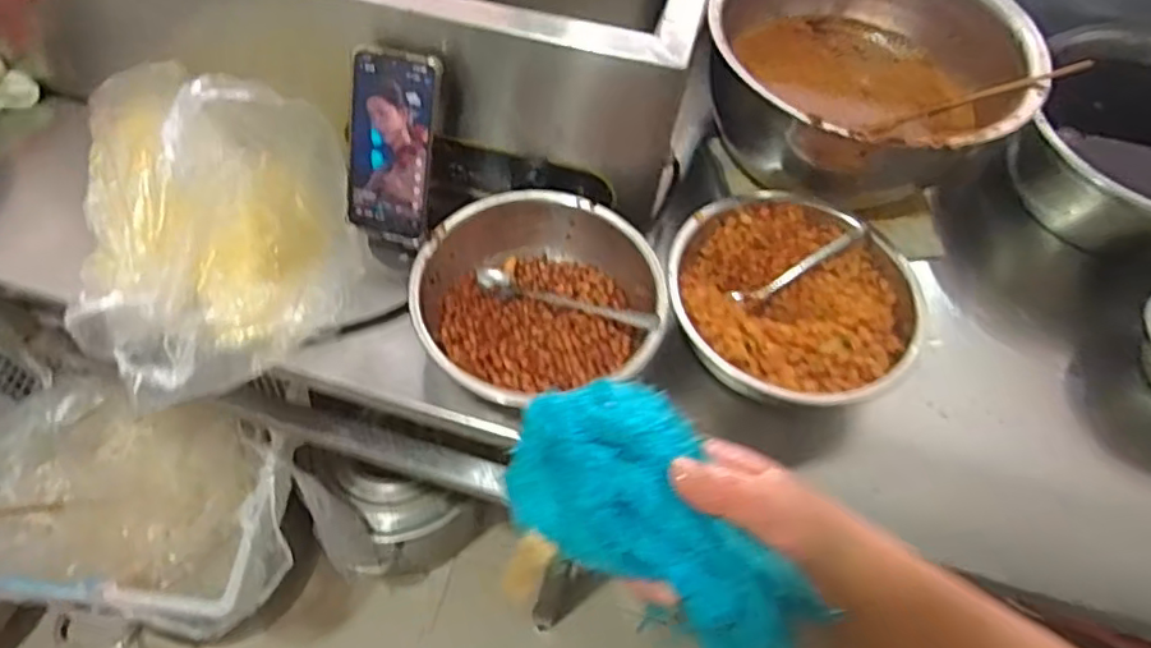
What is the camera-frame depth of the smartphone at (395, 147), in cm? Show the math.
Edge pixels: (399, 50), (385, 240)
Real size parallel to the image plane ≈ 17.0 cm
Size in pixels = √((399 - 385)² + (240 - 50)²) = 191 px
Focal length ≈ 750 px
Depth = focal length · real size / size in pixels = 750 · 17.0 / 191 = 66.8 cm
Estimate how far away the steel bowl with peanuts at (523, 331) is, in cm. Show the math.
Edge pixels: (408, 305), (669, 305)
Real size parallel to the image plane ≈ 23.8 cm
Size in pixels = 669 - 408 = 261 px
Depth = focal length · real size / size in pixels = 750 · 23.8 / 261 = 68.4 cm
